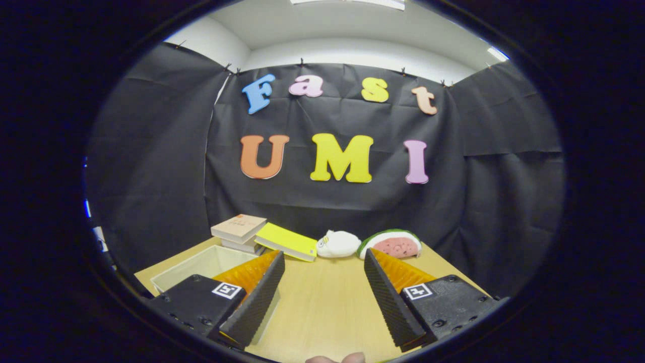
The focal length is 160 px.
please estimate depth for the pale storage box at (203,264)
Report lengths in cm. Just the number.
28.2
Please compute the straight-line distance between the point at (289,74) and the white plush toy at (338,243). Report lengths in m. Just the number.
1.336
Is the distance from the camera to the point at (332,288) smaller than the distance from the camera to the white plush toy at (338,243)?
yes
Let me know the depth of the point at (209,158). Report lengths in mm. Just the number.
904
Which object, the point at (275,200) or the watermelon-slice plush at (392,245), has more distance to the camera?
point at (275,200)
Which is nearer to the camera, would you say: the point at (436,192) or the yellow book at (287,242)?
yellow book at (287,242)
